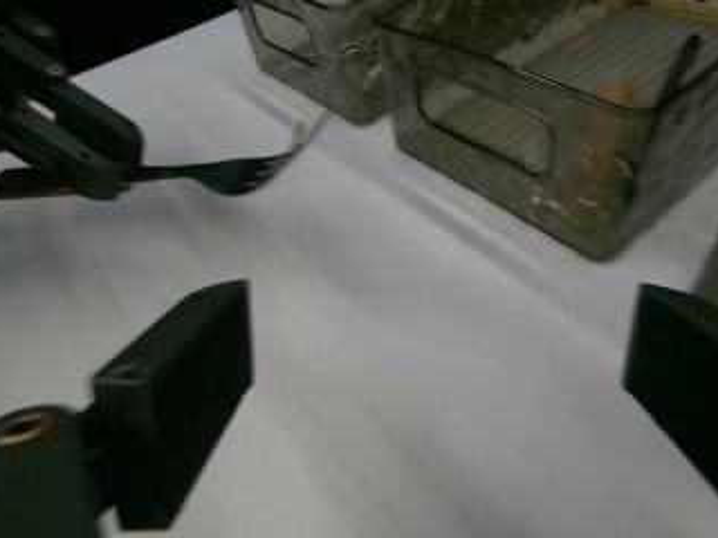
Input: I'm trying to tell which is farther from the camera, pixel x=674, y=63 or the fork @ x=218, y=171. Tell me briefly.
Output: Between pixel x=674, y=63 and the fork @ x=218, y=171, the object deeper in the scene is pixel x=674, y=63.
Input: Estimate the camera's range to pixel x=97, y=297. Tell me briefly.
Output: The range from the camera to pixel x=97, y=297 is 26.5 cm.
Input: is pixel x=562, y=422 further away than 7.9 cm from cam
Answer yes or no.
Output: Yes.
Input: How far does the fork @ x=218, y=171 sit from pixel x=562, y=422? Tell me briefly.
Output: The straight-line distance between pixel x=562, y=422 and the fork @ x=218, y=171 is 15.4 cm.
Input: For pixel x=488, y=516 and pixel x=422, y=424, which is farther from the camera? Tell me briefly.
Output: In this photo, of pixel x=488, y=516 and pixel x=422, y=424, the more distant one is pixel x=422, y=424.
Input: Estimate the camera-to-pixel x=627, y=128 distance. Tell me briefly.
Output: The camera sees pixel x=627, y=128 at a depth of 16.1 cm.
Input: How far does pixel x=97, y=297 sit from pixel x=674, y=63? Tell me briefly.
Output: Measured in 3D, the distance from pixel x=674, y=63 to pixel x=97, y=297 is 36.9 cm.
